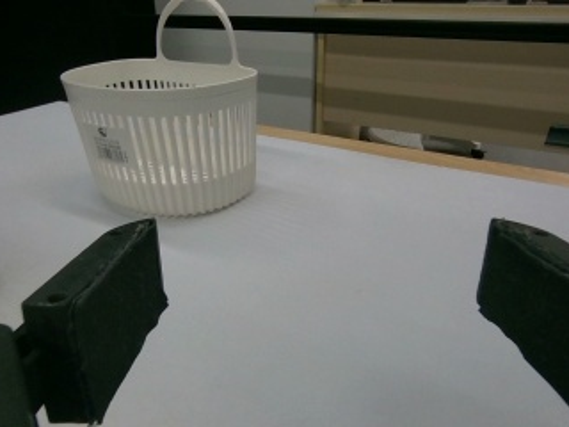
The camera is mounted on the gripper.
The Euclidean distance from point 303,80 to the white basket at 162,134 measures 1.32 m.
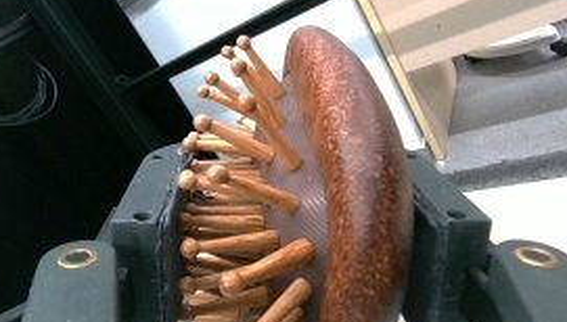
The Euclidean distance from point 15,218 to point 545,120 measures 1.55 m.
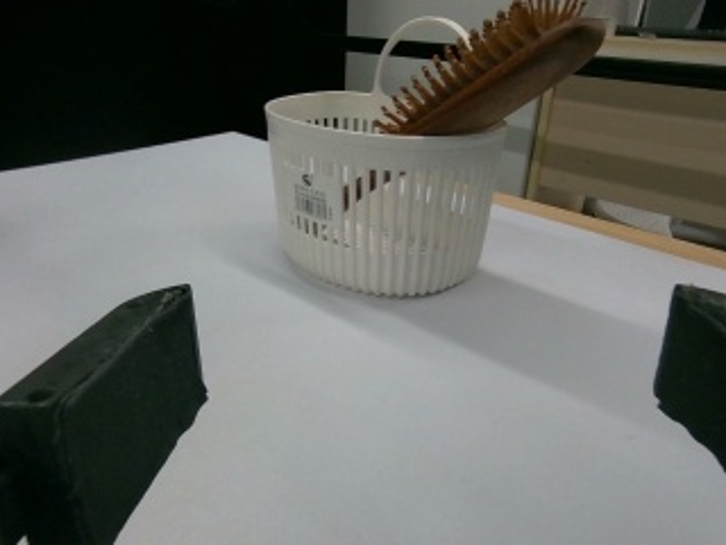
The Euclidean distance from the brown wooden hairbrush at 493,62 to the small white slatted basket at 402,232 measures 0.10 m.
